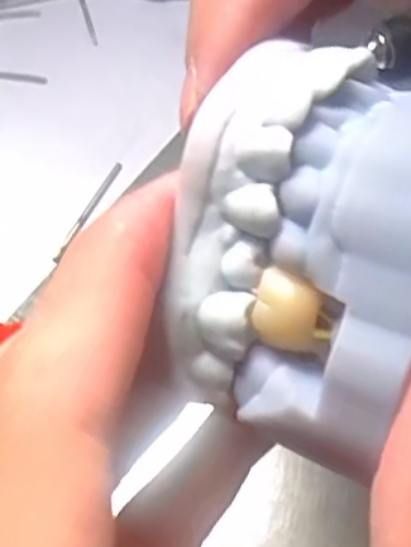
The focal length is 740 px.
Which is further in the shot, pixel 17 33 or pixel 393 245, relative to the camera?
pixel 17 33

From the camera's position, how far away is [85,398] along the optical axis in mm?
87

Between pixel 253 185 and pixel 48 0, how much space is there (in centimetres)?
24.2

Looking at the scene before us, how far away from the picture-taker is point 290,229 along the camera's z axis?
0.104m

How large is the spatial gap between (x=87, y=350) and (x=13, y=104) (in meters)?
0.220

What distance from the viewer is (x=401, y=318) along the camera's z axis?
0.093 m

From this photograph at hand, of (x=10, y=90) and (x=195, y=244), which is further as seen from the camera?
(x=10, y=90)

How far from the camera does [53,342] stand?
8.9 cm

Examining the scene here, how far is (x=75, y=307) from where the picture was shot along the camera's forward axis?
0.094m

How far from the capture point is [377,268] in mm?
95

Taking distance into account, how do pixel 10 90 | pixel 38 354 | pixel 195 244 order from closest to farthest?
pixel 38 354 < pixel 195 244 < pixel 10 90

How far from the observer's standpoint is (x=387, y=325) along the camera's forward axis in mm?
94

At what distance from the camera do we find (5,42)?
30.1 centimetres

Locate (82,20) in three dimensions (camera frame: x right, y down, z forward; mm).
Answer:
(-52, -108, 306)

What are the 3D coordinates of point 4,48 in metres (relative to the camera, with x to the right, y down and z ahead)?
(-0.084, -0.093, 0.299)

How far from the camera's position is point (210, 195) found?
0.107 metres

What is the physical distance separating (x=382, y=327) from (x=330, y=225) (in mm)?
15

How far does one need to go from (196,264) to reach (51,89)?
20.2 centimetres

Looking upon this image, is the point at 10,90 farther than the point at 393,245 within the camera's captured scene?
Yes

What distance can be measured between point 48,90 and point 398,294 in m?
0.225

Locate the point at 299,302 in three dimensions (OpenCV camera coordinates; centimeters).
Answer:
(1.3, 0.4, 10.3)

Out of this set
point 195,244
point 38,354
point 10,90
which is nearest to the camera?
point 38,354
